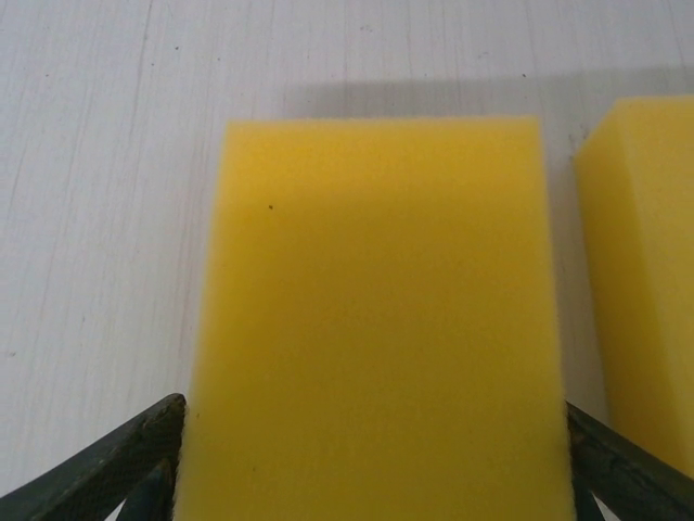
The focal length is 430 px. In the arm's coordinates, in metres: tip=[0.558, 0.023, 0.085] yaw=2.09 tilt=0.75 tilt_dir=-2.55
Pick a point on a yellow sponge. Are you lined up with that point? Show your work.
Yellow sponge: pixel (376, 373)
Where the gripper would land, going straight down: (360, 416)
Offset right in the picture ~ 0.004 m
Offset up in the picture ~ 0.008 m
Picture right, in the arm's axes = (cos(yaw), sin(yaw)) = (cos(2.09), sin(2.09)) = (-0.496, 0.868)
Picture up, in the arm's axes = (-sin(yaw), cos(yaw)) = (-0.868, -0.496)
Move = offset right * picture right + offset up * picture up = 0.004 * (-0.496, 0.868) + 0.008 * (-0.868, -0.496) = (-0.009, 0.000) m
New position = tip + move = (0.558, 0.023) + (-0.009, 0.000) = (0.549, 0.023) m
Distance to move = sqrt((-0.009)**2 + 0.000**2) = 0.009 m
Lined up (within 0.02 m)? 0.009 < 0.02, so yes
